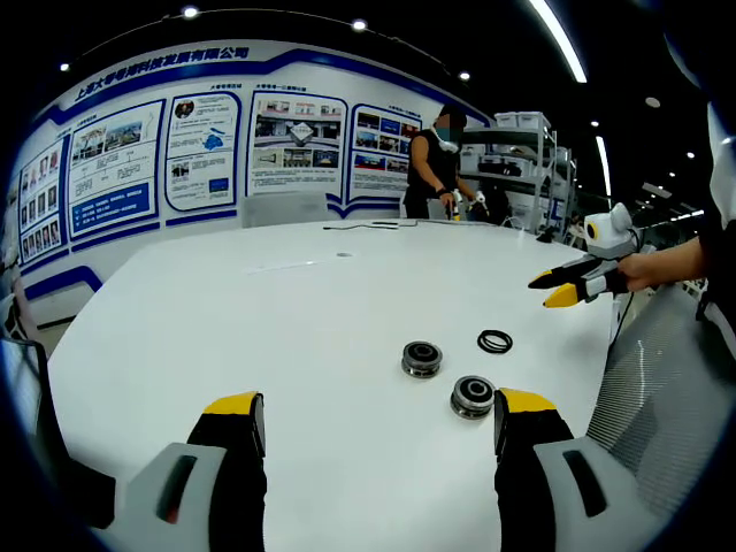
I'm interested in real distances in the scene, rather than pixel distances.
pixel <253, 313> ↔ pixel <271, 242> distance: 18 in
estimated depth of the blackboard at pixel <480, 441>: not found
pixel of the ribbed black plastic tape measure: not found
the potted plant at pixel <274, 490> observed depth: not found
